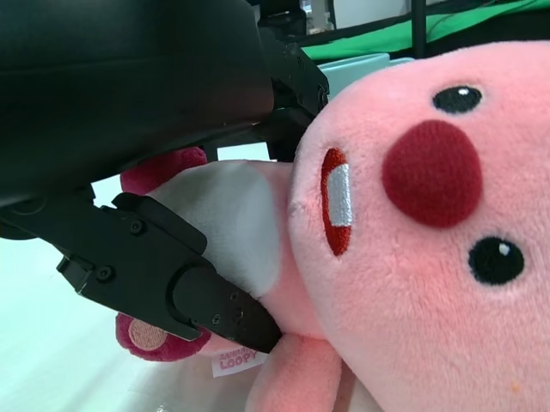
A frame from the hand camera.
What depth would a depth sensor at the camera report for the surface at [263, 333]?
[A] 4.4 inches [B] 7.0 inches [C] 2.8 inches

[A]

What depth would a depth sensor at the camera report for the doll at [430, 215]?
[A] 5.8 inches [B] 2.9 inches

[B]

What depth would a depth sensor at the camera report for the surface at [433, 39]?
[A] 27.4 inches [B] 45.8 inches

[A]

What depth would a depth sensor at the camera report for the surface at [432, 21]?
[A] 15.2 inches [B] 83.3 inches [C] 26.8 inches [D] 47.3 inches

[C]

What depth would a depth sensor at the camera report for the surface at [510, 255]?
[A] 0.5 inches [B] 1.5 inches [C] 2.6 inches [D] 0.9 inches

[C]

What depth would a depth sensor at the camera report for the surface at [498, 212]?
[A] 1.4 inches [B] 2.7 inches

[B]

